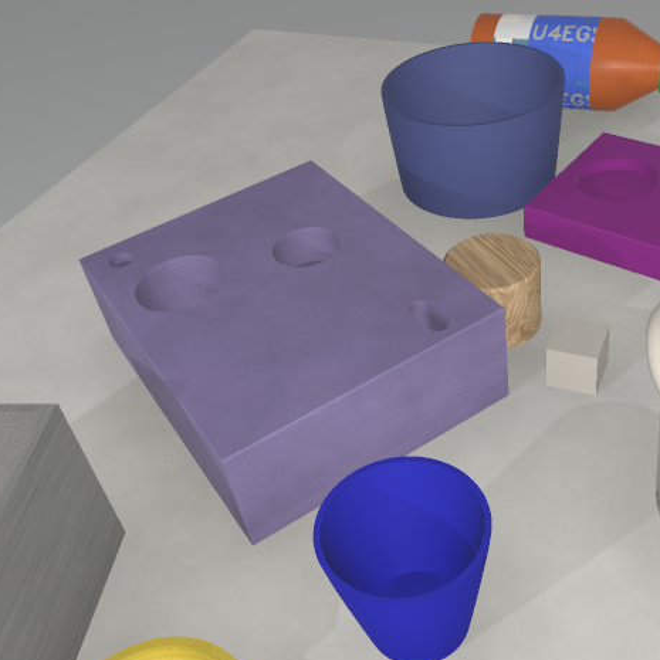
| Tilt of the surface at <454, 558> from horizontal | 79 deg |
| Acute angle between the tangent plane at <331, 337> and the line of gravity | 90 deg |
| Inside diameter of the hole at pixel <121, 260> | 1.2 cm |
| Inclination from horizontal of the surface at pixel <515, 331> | 90 deg |
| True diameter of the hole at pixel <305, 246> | 3.2 cm |
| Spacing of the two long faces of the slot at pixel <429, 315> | 0.9 cm |
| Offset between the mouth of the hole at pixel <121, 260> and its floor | 0.5 cm |
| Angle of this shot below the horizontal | 40 deg |
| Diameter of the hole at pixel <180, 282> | 4.1 cm |
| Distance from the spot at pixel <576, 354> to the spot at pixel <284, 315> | 12.6 cm |
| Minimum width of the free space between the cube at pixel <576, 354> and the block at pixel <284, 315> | 1.8 cm |
